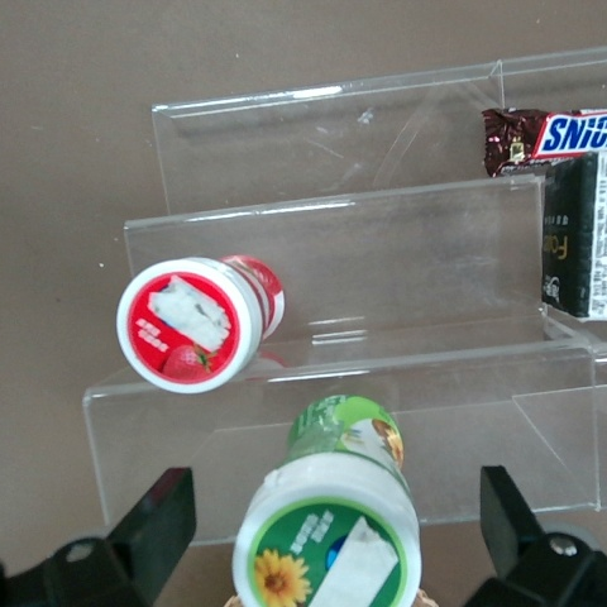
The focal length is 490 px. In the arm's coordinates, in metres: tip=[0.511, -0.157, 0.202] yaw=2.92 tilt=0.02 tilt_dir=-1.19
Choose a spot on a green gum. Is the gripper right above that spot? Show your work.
Green gum: at (328, 531)
Spot straight below the gripper: (339, 471)
Error right in the image ≈ -0.001 m
Error up in the image ≈ -0.008 m
Image right, in the arm's axes = (cos(yaw), sin(yaw)) = (cos(2.92), sin(2.92)) = (-0.976, 0.220)
Image up, in the arm's axes = (-sin(yaw), cos(yaw)) = (-0.220, -0.976)
Move = error right × image right + error up × image up = -0.001 × (-0.976, 0.220) + (-0.008) × (-0.220, -0.976) = (0.003, 0.008) m
Goal = tip + move = (0.511, -0.157) + (0.003, 0.008) = (0.514, -0.149) m
Length of the move = √(0.003² + 0.008²) = 0.009 m
Lined up (within 0.02 m)? 0.009 < 0.02, so yes
